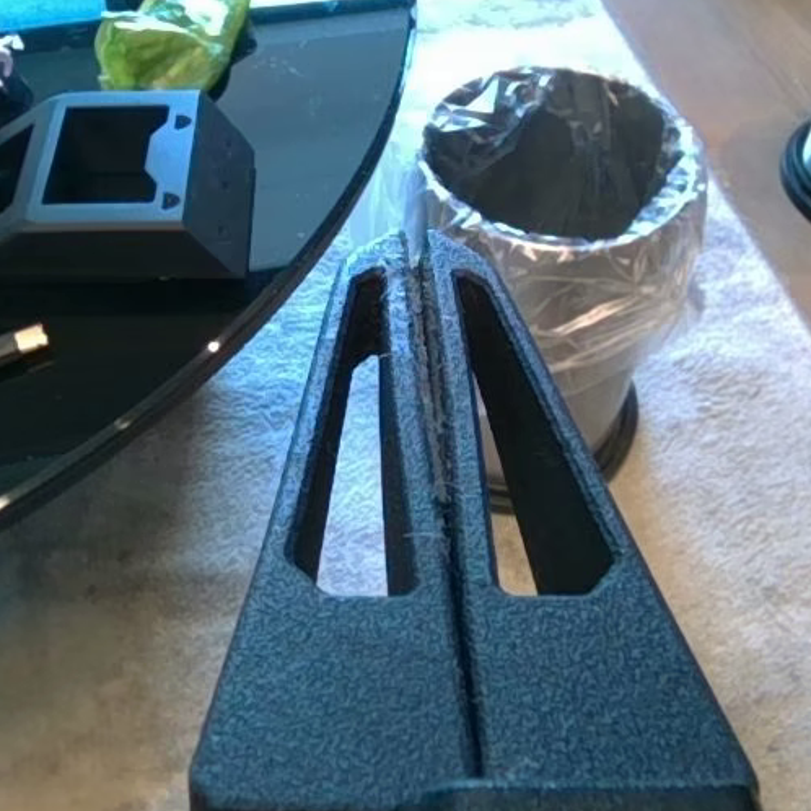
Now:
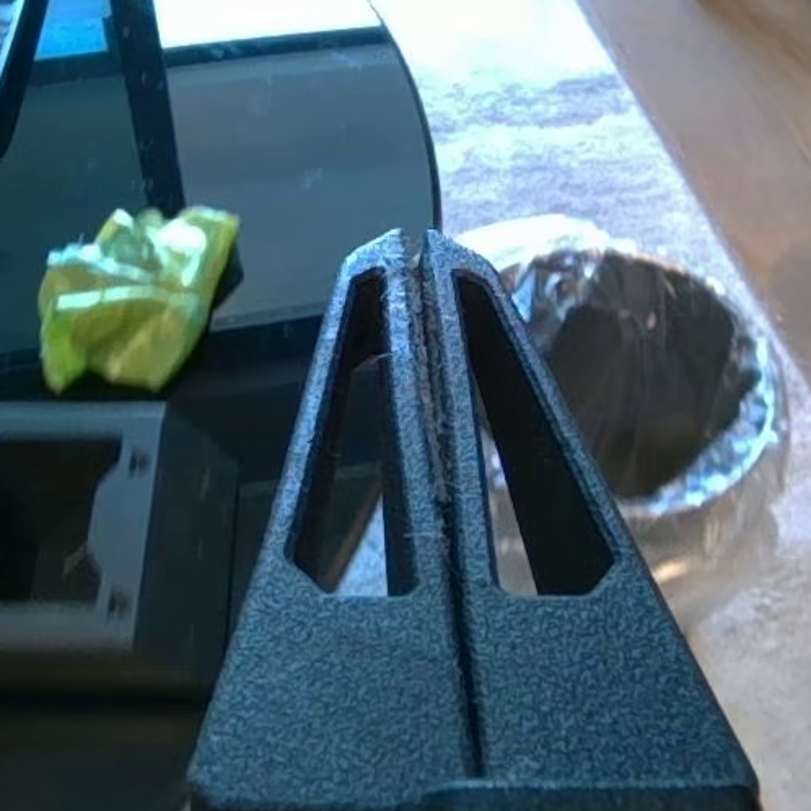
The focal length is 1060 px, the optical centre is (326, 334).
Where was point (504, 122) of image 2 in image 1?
[482, 25]
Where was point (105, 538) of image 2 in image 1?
[158, 164]
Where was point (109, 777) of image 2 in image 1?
[163, 328]
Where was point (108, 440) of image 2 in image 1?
[159, 107]
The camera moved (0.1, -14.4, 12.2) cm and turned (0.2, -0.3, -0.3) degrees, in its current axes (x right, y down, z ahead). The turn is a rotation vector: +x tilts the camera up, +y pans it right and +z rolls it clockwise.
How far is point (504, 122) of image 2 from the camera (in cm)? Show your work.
Same point in image 1: (482, 25)
Lens distortion: small
Corrected for the turn = (482, 25) rotated by (-0.2, 0.3, 0.3) degrees = (489, 30)
Parallax in y = 30 − 122 = -92 px
Pixels from centre = 30 − 334 = -304 px
Depth = (focal length × move down − pixels from centre × move ahead) / parallax = (1060 × (-14.4) − (-304) × 12.2) / (-92) = (-15264 − (-3708.8)) / (-92) = -11555.2 / (-92) = 125.6 cm
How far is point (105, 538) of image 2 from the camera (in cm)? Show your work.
Same point in image 1: (158, 164)
Lens distortion: small
Corrected for the turn = (158, 164) rotated by (-0.2, 0.3, 0.3) degrees = (165, 167)
Parallax in y = 167 − 538 = -371 px
Pixels from centre = 167 − 334 = -167 px
Depth = (focal length × move down − pixels from centre × move ahead) / parallax = (1060 × (-14.4) − (-167) × 12.2) / (-371) = (-15264 − (-2037.4)) / (-371) = -13226.6 / (-371) = 35.7 cm
